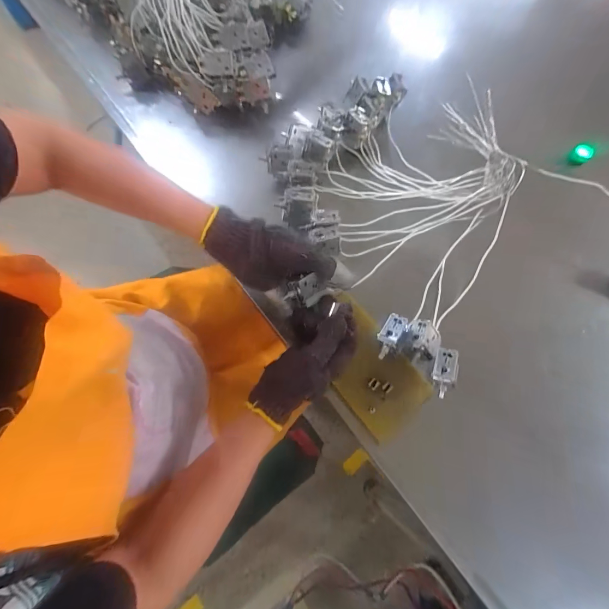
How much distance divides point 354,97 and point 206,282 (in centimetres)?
40.7

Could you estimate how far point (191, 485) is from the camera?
322mm

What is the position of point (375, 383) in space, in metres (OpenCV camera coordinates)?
(0.088, 0.098, 0.393)

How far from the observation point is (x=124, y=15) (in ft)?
1.760

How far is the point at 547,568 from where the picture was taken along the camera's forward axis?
37.2 cm

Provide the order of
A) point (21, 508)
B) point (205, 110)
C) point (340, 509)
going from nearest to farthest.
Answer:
point (21, 508) < point (205, 110) < point (340, 509)

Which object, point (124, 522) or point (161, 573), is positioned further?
point (124, 522)

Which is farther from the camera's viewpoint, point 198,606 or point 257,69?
point 198,606

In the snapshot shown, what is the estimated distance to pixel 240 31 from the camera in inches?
20.45

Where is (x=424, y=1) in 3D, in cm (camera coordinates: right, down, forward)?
(43.6, -110.1, 114.6)

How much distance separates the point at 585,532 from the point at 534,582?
111 millimetres

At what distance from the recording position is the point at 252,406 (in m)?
0.329

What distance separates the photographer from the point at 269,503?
3.568 feet

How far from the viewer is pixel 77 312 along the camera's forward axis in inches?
7.88

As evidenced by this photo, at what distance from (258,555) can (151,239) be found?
1.362 m

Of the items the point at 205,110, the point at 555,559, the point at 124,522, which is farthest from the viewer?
the point at 205,110

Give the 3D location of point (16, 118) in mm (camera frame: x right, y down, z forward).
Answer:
(-253, -163, 277)

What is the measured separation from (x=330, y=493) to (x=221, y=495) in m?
0.983

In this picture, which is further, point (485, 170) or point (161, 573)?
point (485, 170)

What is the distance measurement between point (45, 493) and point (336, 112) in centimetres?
56.4

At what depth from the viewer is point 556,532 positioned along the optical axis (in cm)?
39.8

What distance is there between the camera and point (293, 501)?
116.3 centimetres

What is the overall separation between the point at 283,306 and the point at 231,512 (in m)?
0.221
